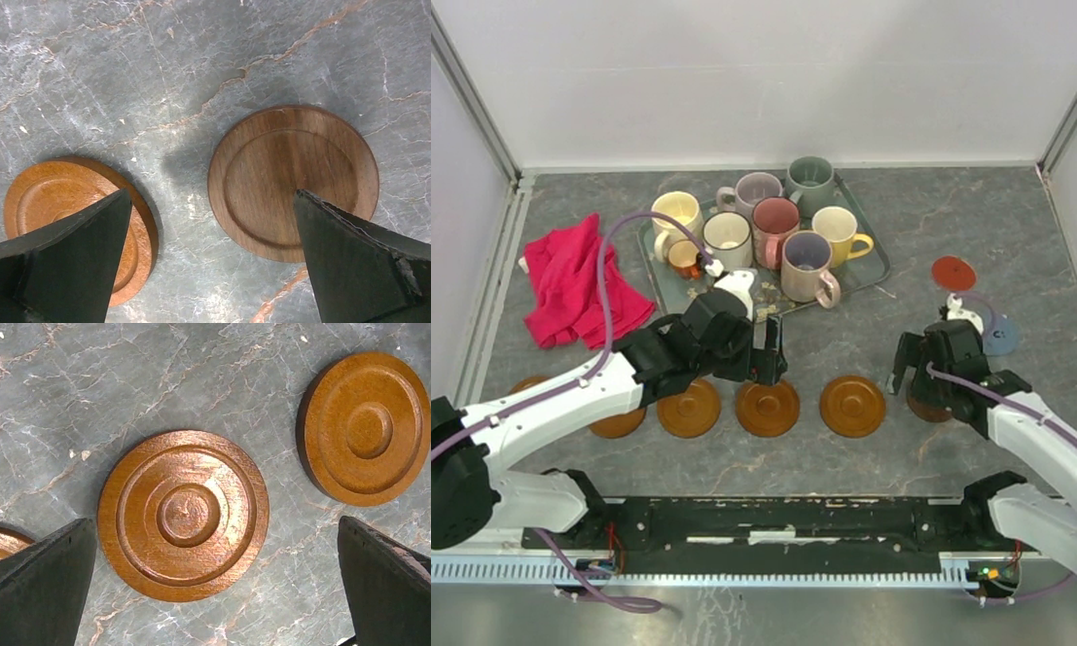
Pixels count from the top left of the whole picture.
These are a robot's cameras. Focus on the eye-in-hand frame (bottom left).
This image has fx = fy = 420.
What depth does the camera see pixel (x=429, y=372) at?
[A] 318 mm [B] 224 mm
[A]

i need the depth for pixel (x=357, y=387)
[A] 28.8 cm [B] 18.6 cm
[A]

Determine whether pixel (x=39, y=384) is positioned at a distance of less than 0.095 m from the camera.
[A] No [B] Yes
[A]

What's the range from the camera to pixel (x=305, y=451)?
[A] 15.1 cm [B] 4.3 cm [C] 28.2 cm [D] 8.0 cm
[C]

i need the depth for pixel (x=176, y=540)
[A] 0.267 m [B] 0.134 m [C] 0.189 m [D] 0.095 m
[A]

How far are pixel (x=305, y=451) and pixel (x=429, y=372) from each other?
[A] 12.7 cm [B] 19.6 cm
[A]

